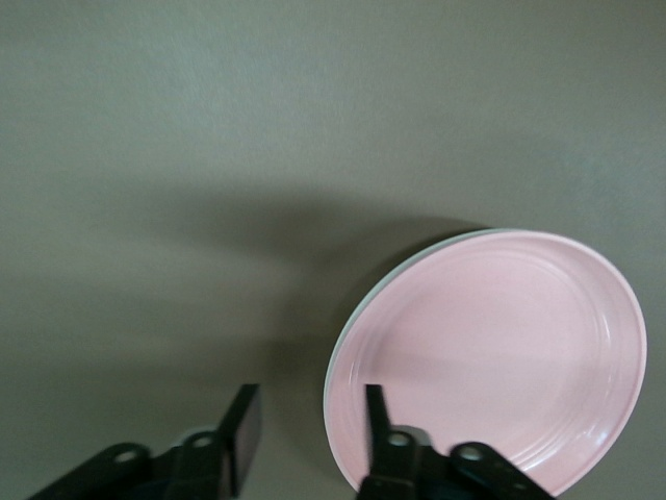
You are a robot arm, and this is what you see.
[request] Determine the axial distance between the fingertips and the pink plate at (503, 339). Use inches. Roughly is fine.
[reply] The pink plate: 3 in.
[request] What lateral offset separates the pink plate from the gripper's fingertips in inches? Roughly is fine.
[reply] Roughly 4 in right.
